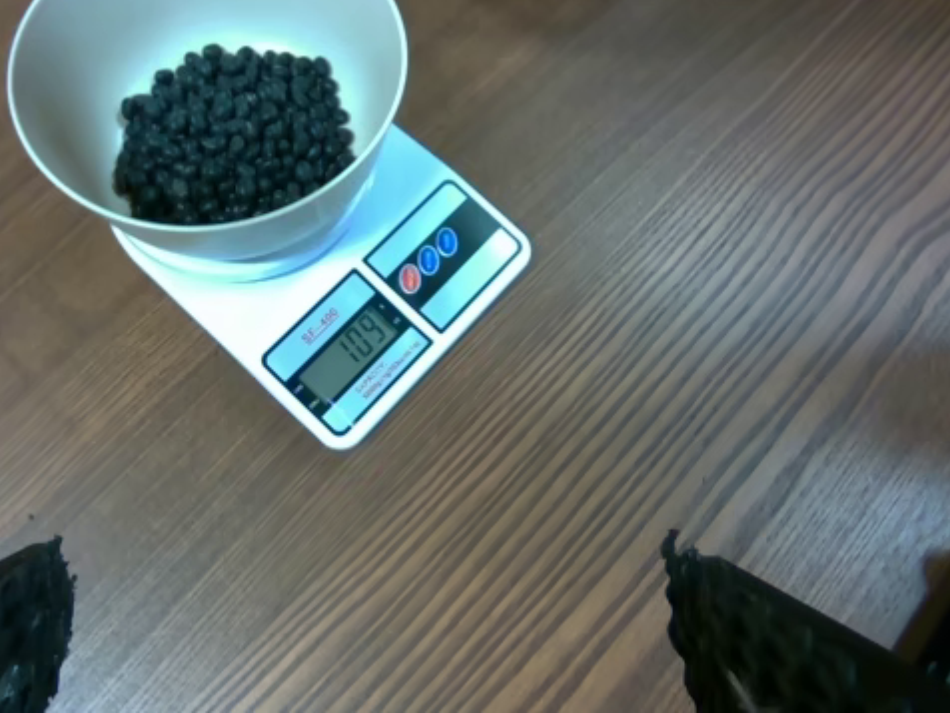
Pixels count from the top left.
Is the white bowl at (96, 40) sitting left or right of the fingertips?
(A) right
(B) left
B
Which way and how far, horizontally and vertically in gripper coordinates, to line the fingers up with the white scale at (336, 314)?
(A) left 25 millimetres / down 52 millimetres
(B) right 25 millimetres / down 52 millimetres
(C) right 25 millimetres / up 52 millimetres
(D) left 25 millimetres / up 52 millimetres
A
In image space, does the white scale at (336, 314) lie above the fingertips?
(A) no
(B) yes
B
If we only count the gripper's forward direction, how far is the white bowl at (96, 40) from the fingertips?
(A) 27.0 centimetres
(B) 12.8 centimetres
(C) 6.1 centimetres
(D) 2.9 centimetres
A
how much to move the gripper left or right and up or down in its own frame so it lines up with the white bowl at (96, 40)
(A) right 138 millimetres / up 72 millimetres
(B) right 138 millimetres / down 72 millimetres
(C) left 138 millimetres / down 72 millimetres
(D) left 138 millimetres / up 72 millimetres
D
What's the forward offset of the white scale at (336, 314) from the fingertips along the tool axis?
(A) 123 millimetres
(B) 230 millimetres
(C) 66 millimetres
B
